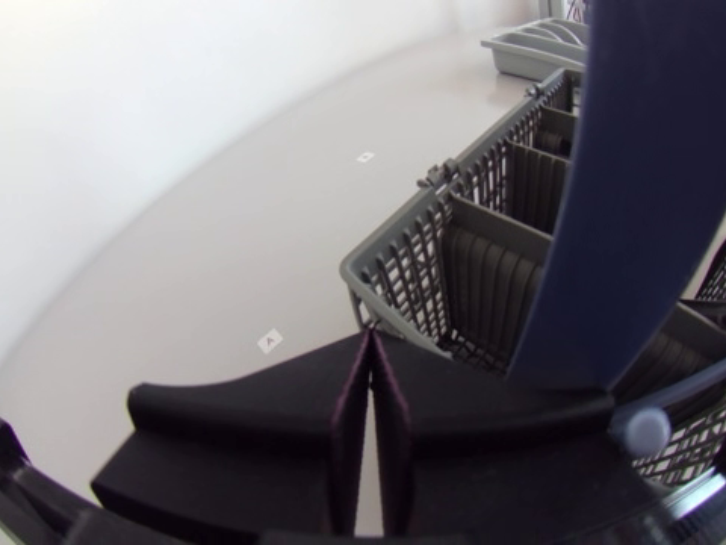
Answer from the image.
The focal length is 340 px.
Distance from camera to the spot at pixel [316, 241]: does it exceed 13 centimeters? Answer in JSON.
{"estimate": true}
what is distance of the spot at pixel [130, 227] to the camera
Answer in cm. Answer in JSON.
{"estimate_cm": 44.2}
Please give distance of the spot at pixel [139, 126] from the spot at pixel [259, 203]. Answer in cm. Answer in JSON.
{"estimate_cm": 26.4}
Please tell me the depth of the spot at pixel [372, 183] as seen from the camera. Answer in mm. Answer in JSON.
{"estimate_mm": 340}
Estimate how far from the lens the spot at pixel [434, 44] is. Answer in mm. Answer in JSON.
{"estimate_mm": 631}
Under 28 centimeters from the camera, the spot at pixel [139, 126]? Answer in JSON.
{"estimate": false}
